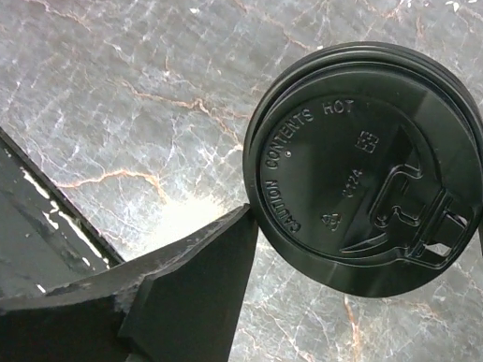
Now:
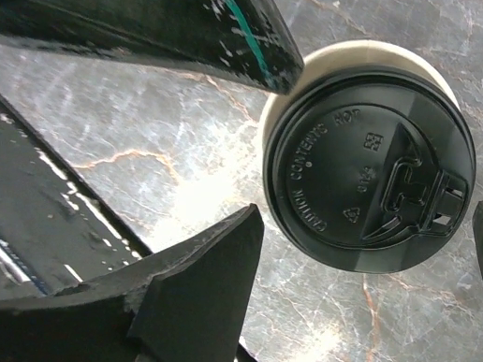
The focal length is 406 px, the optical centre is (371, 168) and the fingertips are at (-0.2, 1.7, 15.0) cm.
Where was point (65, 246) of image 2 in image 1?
[40, 265]
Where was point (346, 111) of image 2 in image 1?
[339, 100]
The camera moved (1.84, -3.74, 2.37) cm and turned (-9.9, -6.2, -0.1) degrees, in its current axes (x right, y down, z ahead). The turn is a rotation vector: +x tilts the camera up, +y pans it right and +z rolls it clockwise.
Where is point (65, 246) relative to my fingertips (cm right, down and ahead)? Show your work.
In image 1: (40, 265)
Lens distortion: small
Corrected for the turn = (40, 265) rotated by (9.9, 6.2, 0.1) degrees = (114, 188)
Parallax in y = 188 - 246 = -58 px
Pixels from centre = 188 - 168 = 20 px
Depth = (focal length × move down - pixels from centre × move ahead) / parallax = (406 × (-3.74) - 20 × 2.37) / (-58) = (-1518.44 - 47.4) / (-58) = -1565.84 / (-58) = 27.0 cm
Right of the camera ≈ -20.6 cm
Down from the camera ≈ 5.3 cm
From the fingertips = (right, down, depth) - fingertips = (-20.6, 5.3, 27.0) - (-0.2, 1.7, 15.0) = (-20.4, 3.6, 12.0) cm
If I closed now, would that point be between the fingertips? no
